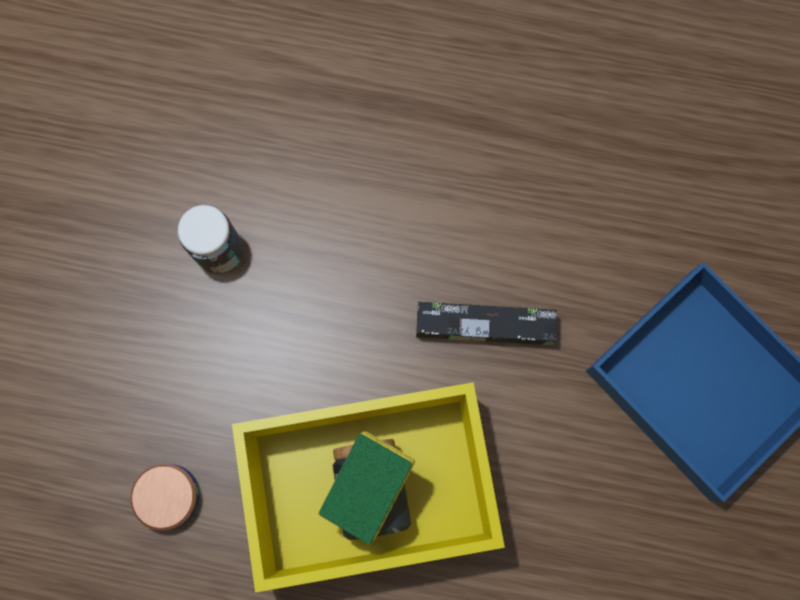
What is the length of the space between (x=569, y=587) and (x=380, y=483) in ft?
1.02

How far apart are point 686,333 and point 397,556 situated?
0.50 m

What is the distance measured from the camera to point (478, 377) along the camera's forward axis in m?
1.28

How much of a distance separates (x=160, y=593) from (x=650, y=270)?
0.79 m

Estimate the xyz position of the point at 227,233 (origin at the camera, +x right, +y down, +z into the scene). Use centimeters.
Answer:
(-22.0, -8.5, 119.8)

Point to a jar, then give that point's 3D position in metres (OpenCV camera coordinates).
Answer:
(210,239), at (-0.241, -0.077, 1.194)

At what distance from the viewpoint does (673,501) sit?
1.25m

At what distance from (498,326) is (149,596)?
0.58 m

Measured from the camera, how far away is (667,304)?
1.30m

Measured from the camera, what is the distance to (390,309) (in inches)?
51.06

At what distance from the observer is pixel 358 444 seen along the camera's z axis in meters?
1.13

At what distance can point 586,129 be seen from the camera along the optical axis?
4.423ft

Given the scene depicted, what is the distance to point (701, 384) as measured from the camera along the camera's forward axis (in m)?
1.28

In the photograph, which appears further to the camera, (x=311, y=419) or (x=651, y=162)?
(x=651, y=162)

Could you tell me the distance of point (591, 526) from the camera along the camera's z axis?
4.079ft

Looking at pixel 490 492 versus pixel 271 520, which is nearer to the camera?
pixel 490 492

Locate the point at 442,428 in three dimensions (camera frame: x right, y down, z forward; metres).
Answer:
(0.057, 0.173, 1.264)

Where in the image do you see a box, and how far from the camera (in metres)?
(486, 323), 1.253 metres

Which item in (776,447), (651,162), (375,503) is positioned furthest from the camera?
(651,162)
